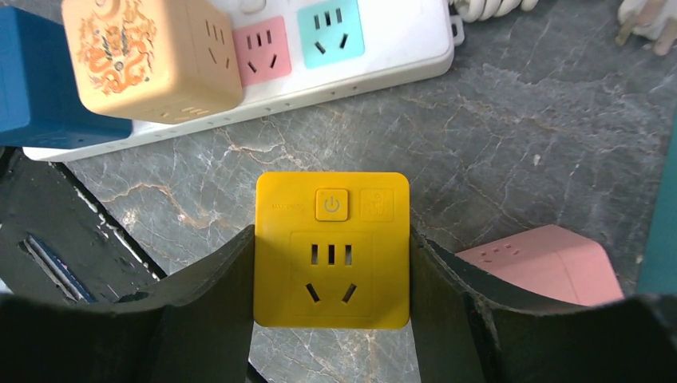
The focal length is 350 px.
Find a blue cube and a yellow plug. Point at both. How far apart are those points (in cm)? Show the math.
Blue cube: pixel (45, 119), depth ≈ 17.2 cm
Yellow plug: pixel (332, 215), depth ≈ 12.9 cm
Offset across the image ≈ 15.1 cm
Depth offset = 17.2 - 12.9 = 4.3 cm
Straight-line distance = √(offset across the image² + depth offset²) = √(15.1² + 4.3²) = 15.7 cm
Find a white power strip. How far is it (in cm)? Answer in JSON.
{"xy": [407, 56], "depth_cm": 17.4}
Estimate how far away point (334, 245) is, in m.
0.129
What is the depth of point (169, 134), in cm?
23.7
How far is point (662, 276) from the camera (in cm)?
16.4
